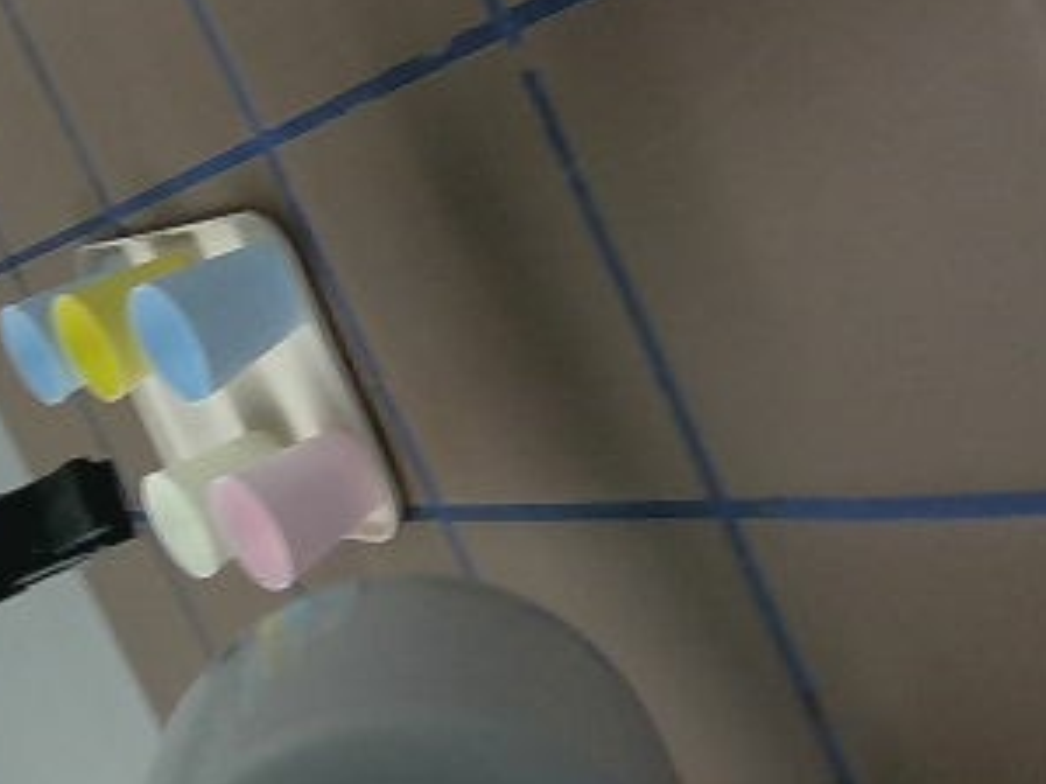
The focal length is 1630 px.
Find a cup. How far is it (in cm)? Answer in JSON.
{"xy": [288, 509], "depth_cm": 94.6}
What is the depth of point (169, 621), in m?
1.45
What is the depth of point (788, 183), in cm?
61.4
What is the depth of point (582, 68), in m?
0.68
